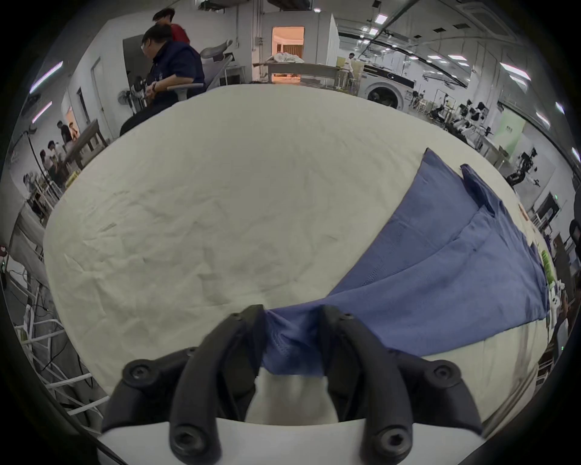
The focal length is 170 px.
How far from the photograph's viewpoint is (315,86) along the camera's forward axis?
416.9 centimetres

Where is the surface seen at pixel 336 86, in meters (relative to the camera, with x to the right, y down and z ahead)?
(1.511, -4.857, 4.177)

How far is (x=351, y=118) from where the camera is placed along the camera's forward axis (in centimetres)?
37.6

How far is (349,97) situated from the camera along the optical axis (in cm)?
60.7

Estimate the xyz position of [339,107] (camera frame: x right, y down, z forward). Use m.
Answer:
(0.157, -0.407, 0.446)

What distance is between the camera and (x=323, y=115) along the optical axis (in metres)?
0.367

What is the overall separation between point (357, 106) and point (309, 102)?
203 millimetres

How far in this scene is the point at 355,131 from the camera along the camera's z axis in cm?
31.4

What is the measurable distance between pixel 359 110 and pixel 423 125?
39.2 centimetres

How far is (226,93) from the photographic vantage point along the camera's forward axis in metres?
0.558

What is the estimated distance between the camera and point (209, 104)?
1.468ft

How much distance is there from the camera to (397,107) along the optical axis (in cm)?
130.7

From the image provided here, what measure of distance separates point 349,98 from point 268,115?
54.2 cm

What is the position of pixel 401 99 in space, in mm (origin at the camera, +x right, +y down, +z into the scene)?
(1182, -1432, 1205)

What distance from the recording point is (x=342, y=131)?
0.303m

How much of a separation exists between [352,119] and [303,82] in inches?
252.87
